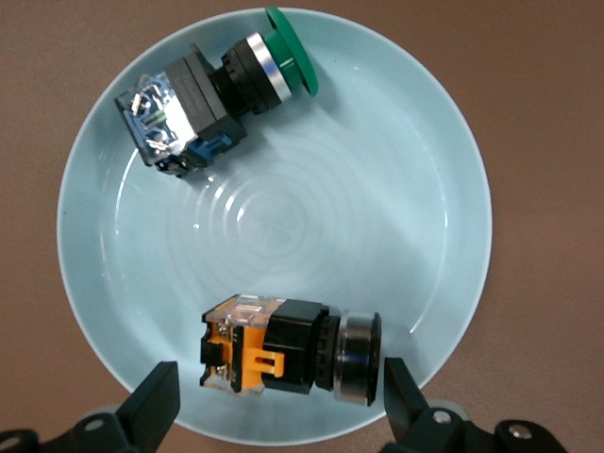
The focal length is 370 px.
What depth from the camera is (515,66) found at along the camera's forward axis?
0.16m

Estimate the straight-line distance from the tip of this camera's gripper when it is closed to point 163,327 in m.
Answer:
0.06

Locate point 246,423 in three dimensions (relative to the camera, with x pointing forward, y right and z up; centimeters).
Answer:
(15.7, -2.5, -8.3)

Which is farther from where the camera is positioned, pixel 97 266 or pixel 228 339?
pixel 97 266

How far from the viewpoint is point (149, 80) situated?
0.474ft

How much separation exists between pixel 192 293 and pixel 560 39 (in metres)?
0.20

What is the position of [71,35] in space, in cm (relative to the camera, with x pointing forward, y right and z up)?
(18.0, -11.6, 9.7)

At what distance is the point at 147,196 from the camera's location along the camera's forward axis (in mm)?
170

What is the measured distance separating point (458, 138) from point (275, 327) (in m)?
0.11

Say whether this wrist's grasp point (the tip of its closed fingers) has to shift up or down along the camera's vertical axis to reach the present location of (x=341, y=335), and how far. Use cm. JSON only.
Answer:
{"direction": "up", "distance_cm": 2.4}

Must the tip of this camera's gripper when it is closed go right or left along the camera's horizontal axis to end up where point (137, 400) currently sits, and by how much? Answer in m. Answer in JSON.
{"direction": "left", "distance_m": 0.045}

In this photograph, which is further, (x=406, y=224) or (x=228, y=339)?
(x=406, y=224)

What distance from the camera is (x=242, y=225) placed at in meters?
0.17

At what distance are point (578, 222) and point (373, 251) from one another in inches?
3.50

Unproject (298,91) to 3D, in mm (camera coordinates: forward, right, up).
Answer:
(167, -3, 64)

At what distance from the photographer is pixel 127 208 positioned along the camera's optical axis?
17.0cm

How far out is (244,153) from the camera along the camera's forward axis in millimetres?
168

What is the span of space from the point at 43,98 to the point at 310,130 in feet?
0.44

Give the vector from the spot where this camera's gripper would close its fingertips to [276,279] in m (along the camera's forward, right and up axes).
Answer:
(0.003, -0.002, 0.040)

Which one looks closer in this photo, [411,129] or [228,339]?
[228,339]

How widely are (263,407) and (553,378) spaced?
0.13 metres

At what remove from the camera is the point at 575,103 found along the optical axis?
159 millimetres

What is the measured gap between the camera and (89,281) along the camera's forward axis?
16.2 cm

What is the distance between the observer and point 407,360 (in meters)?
0.15

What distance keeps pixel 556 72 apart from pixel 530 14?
0.03 m
